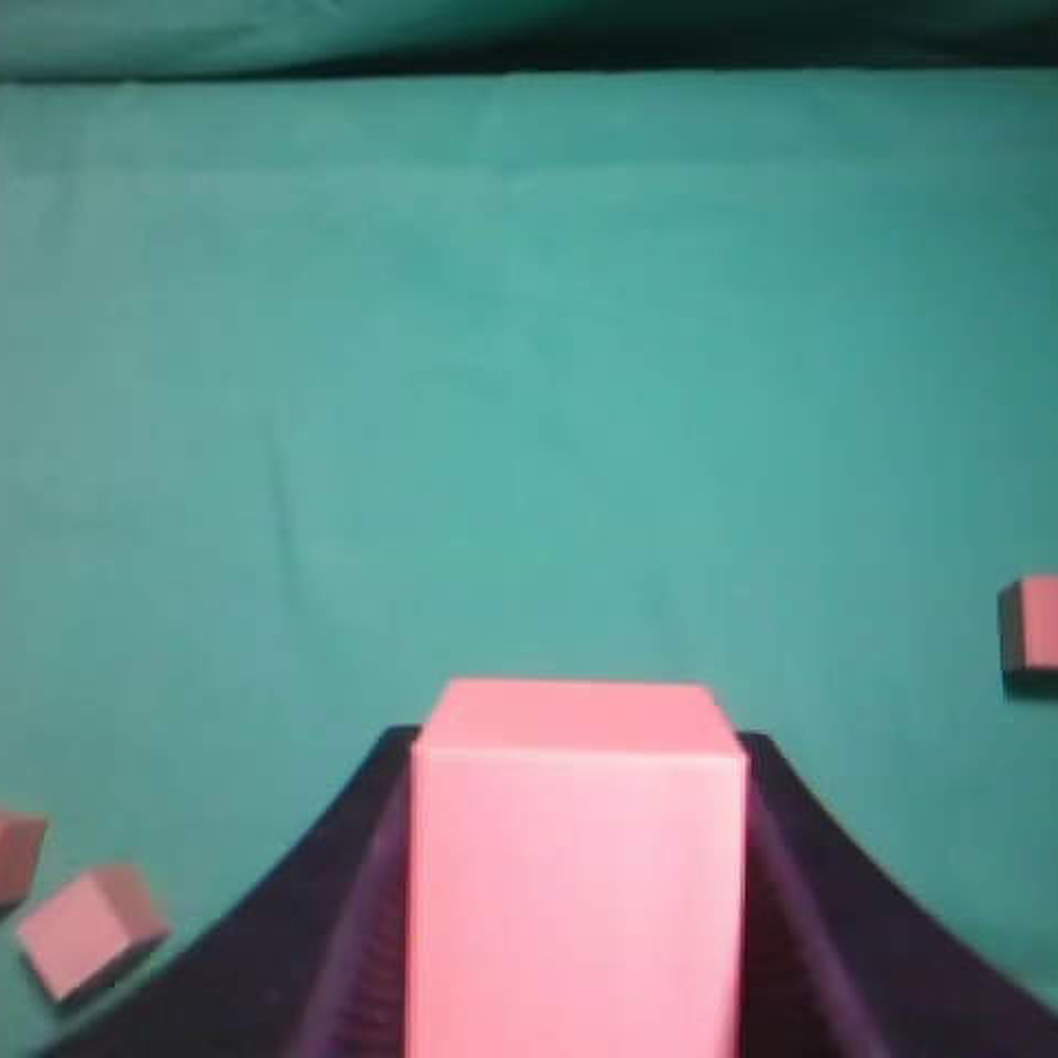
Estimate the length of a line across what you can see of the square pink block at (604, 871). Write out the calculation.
Physical size ≈ 2.8 cm
Edge pixels: (412, 867), (743, 875)
Size in the image = sqrt((743 - 412)^2 + (875 - 867)^2) = 331 px
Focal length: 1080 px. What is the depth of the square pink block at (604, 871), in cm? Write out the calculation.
Depth = focal length * physical size / size in the image = 1080 * 2.8 / 331 = 9.1 cm
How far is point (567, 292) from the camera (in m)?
0.443
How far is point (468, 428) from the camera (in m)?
0.430
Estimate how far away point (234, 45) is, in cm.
47.7
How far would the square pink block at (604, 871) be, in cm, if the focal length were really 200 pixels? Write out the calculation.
Depth = focal length * physical size / size in the image = 200 * 2.8 / 331 = 1.7 cm
